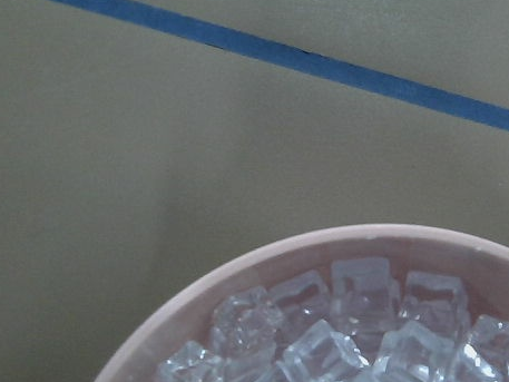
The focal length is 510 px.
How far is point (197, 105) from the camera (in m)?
0.240
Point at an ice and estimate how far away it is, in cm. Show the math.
Pixel: (434, 302)
Endpoints: (403, 298), (467, 311)
Size in the image = sqrt((467 - 403)^2 + (311 - 298)^2) = 65 px
True size: about 2.6 cm
Depth = focal length * true size / size in the image = 510 * 2.6 / 65 = 20.4 cm
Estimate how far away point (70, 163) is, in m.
0.239
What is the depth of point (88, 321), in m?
0.243
